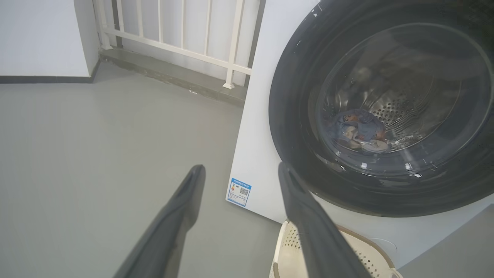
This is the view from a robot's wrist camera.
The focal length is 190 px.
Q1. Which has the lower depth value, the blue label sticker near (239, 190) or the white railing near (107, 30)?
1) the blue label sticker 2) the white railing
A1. 1

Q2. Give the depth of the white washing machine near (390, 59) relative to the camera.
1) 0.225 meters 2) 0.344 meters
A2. 2

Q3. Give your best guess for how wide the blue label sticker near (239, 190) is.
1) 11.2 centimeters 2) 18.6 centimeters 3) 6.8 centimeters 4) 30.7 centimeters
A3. 3

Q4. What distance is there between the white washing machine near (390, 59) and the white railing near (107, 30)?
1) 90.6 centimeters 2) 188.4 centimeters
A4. 2

